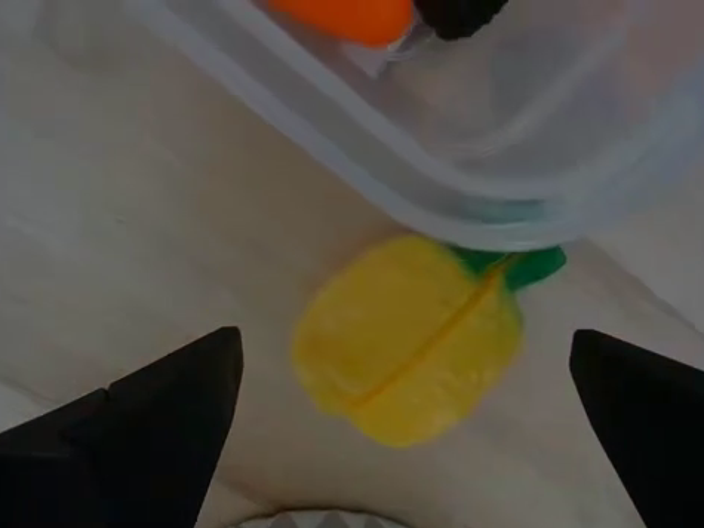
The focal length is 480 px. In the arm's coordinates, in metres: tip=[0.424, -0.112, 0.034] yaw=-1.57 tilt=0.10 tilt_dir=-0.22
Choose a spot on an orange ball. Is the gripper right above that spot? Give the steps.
Orange ball: at (378, 28)
Spot straight below the gripper: (411, 355)
Offset right in the image ≈ -0.008 m
Offset up in the image ≈ 0.069 m
Image right, in the arm's axes = (cos(yaw), sin(yaw)) = (cos(-1.57), sin(-1.57)) = (0.001, -1.000)
Image up, in the arm's axes = (-sin(yaw), cos(yaw)) = (1.000, 0.001)
Move = offset right × image right + offset up × image up = -0.008 × (0.001, -1.000) + 0.069 × (1.000, 0.001) = (0.069, 0.008) m
New position = tip + move = (0.424, -0.112) + (0.069, 0.008) = (0.493, -0.104) m
Distance to move = √(0.069² + 0.008²) = 0.069 m
Lined up (within 0.02 m)? 0.069 ≥ 0.02, so no
